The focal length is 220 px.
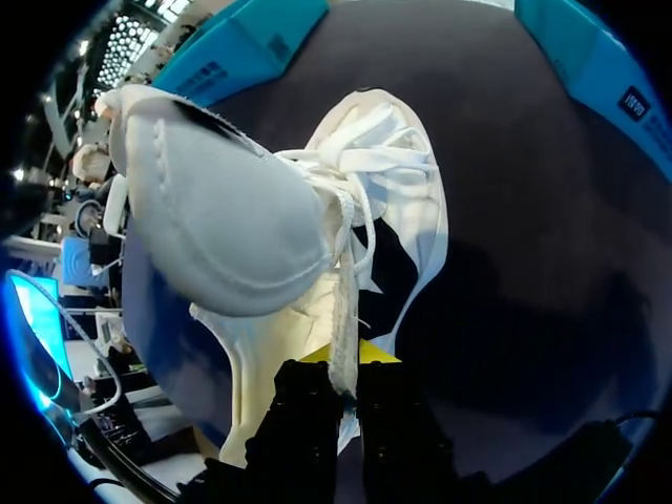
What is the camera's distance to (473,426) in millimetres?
135

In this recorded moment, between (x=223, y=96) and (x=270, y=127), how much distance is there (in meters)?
0.194

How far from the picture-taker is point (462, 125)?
16.0cm

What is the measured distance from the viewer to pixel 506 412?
12.6cm

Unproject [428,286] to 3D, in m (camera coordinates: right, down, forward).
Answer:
(0.061, 0.022, 0.163)

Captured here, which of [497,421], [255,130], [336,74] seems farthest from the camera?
[255,130]

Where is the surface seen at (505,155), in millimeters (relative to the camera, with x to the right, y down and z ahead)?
(138, -91, 146)

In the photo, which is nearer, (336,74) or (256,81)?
(336,74)

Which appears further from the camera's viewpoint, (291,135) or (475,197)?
(291,135)

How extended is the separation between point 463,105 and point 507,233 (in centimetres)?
13.4

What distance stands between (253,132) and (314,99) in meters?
0.093

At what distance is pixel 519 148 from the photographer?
0.141 metres

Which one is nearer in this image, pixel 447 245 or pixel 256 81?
pixel 447 245

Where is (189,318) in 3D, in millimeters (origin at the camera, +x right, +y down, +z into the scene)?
(-238, 89, 254)

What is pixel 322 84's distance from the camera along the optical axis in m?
0.212

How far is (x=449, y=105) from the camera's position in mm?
164

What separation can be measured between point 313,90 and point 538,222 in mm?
283

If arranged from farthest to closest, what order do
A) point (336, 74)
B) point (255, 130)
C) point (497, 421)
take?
point (255, 130) → point (336, 74) → point (497, 421)

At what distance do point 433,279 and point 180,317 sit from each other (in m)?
0.358

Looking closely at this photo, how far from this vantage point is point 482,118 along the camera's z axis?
0.153 m

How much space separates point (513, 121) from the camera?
0.142 meters

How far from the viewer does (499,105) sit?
147mm

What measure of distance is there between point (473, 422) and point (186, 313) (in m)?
0.384
